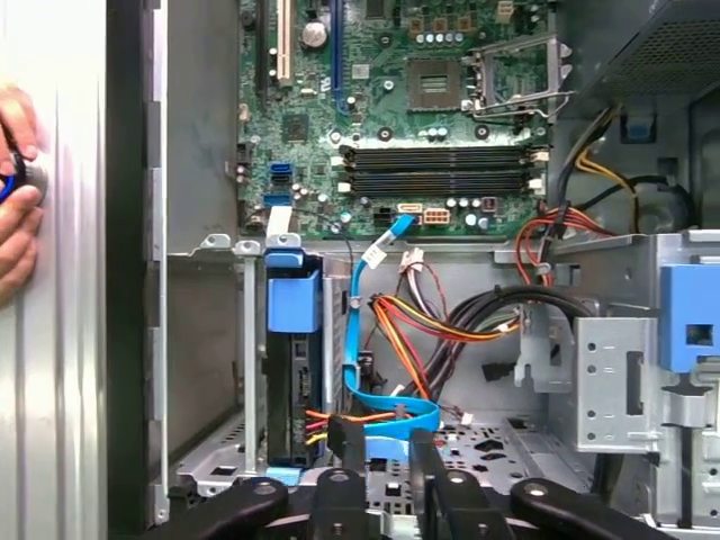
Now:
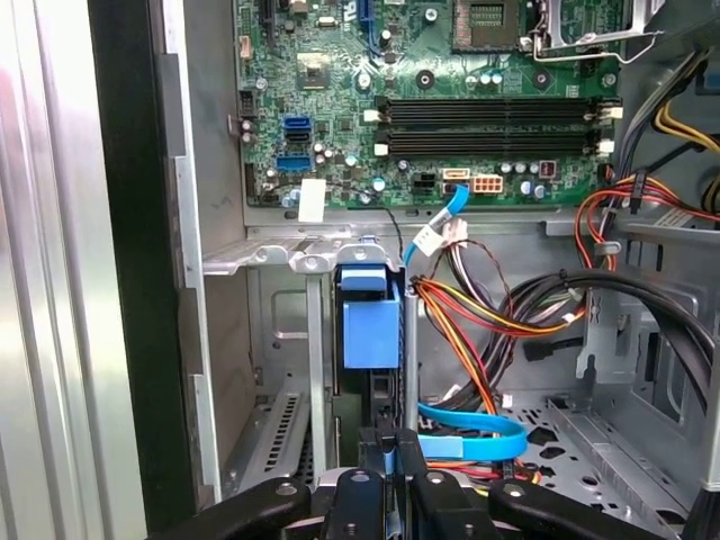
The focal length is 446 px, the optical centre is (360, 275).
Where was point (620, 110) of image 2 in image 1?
[546, 154]
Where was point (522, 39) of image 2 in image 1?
[464, 101]
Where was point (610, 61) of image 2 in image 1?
[538, 116]
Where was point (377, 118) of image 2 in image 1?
[342, 163]
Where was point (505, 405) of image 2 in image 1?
[464, 422]
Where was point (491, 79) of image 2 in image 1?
[437, 132]
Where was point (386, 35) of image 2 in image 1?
[351, 100]
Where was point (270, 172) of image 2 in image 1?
[257, 206]
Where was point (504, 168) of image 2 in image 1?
[450, 202]
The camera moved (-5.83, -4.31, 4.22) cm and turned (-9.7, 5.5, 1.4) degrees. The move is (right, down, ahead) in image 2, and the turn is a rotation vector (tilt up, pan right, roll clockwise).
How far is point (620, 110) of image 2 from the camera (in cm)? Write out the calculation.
Match in image 1: (546, 154)
Lens distortion: small
With the camera's turn undone = (546, 154) rotated by (9.7, -5.5, -1.4) degrees = (503, 70)
Parallax in x = 503 - 620 = -117 px
Pixels from centre = 503 - 360 = 143 px
Depth = (focal length × move right - pixels from centre × move ahead) / parallax = (446 × (-5.83) - 143 × 4.22) / (-117) = (-2600.18 - 603.46) / (-117) = -3203.64 / (-117) = 27.4 cm
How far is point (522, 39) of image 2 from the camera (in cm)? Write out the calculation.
Match in image 1: (464, 101)
Lens distortion: small
With the camera's turn undone = (464, 101) rotated by (9.7, -5.5, -1.4) degrees = (421, 9)
Parallax in x = 421 - 522 = -101 px
Pixels from centre = 421 - 360 = 61 px
Depth = (focal length × move right - pixels from centre × move ahead) / parallax = (446 × (-5.83) - 61 × 4.22) / (-101) = (-2600.18 - 257.42) / (-101) = -2857.6 / (-101) = 28.3 cm
